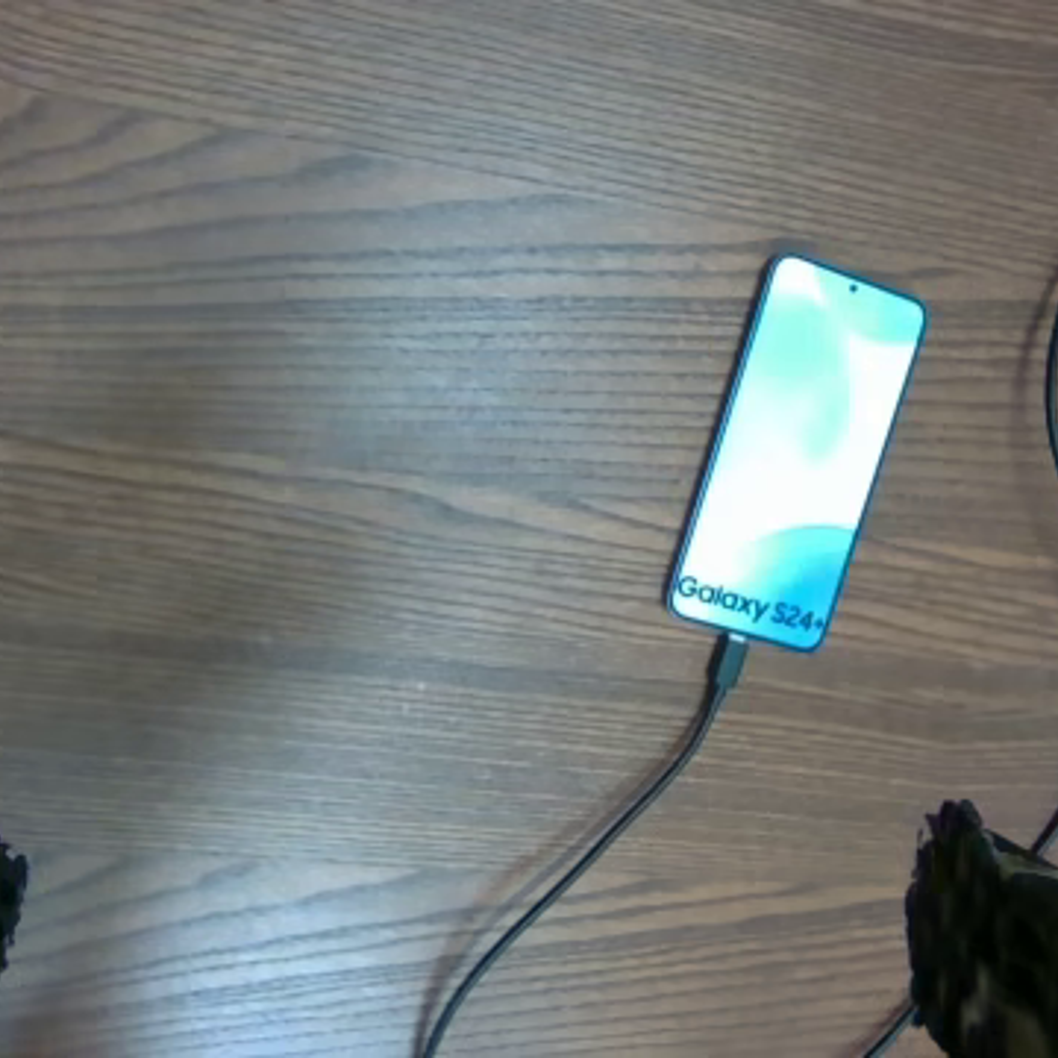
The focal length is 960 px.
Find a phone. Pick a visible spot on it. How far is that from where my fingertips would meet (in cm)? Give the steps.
Where the fingertips would meet: pixel (466, 868), depth ≈ 9.5 cm
Phone: pixel (836, 327), depth ≈ 39.8 cm
Forward = object depth - fingertip depth = 39.8 - 9.5 = 30.3 cm
Right of the fingertips ≈ 15.1 cm
Down from the fingertips ≈ -11.8 cm
Total distance = sqrt(forward^2 + right^2 + down^2) = sqrt(30.3^2 + 15.1^2 + (-11.8)^2) = 35.9 cm
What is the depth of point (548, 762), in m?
0.408
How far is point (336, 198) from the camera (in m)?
0.364
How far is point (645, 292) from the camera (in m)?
0.390
